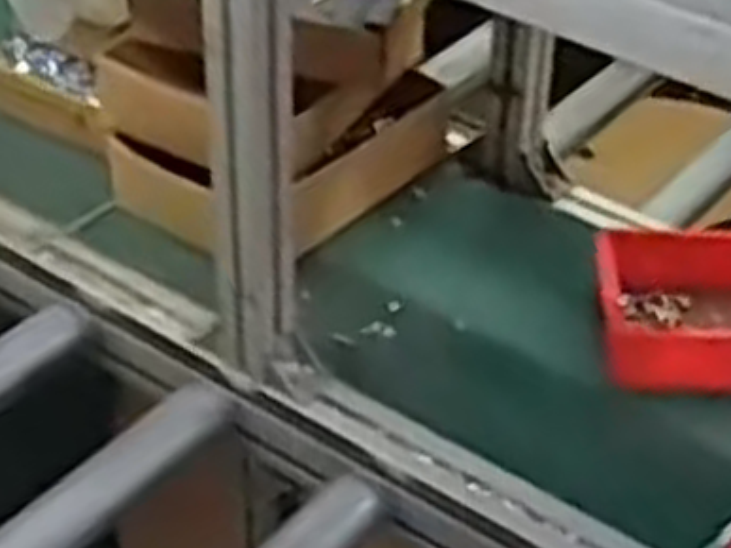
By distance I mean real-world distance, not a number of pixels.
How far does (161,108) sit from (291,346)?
256 mm

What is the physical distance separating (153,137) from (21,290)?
16.6 centimetres

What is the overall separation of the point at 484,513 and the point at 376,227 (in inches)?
12.57

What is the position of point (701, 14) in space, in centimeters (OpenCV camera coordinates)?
(17.4, -13.4, 74.0)

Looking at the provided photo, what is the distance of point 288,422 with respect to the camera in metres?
1.057

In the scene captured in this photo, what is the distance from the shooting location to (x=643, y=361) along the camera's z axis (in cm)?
106.9

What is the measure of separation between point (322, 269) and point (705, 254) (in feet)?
1.000

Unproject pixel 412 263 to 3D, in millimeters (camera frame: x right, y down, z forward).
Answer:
(40, -8, 1188)

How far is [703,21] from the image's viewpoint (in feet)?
2.429

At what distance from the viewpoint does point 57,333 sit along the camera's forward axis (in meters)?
1.094

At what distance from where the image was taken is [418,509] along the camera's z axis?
3.302 feet

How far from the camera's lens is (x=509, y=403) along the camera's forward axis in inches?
41.40

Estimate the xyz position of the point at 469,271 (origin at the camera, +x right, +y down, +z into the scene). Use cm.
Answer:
(8.6, -0.2, 118.2)

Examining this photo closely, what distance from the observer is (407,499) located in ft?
3.306

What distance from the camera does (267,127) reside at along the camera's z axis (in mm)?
939

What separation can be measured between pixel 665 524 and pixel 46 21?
69.0cm

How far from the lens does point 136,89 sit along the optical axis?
1.191 metres
